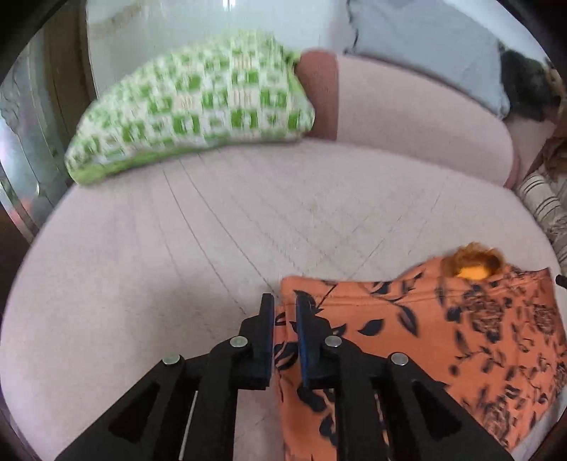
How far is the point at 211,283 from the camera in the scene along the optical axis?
205 millimetres

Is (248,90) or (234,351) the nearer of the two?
(234,351)

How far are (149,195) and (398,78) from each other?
630 mm

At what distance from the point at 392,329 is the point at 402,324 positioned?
1.1 cm

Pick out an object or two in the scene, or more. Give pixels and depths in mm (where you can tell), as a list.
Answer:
- pink quilted cushion [177,284]: 201 mm
- grey-blue pillow [425,46]
- pink bolster [408,124]: 429 mm
- green checked pillow [195,110]: 303 mm

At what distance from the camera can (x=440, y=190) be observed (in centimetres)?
37.1

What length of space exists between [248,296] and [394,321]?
132 millimetres

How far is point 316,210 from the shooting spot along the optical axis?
0.291 metres

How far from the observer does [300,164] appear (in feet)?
1.230

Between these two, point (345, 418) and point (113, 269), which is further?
point (113, 269)

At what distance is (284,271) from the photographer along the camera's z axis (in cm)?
22.0

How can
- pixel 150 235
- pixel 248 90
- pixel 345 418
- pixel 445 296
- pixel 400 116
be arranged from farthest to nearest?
pixel 400 116
pixel 248 90
pixel 150 235
pixel 445 296
pixel 345 418

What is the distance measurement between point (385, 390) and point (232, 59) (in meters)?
0.481

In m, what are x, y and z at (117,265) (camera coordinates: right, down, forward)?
(-0.208, 0.028, 0.210)

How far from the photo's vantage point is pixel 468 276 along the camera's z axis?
19.0 centimetres

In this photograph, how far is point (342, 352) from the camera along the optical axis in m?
0.073

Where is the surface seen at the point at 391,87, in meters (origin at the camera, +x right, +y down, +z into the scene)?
(0.264, -0.391, 0.401)

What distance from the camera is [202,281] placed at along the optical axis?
8.10 inches
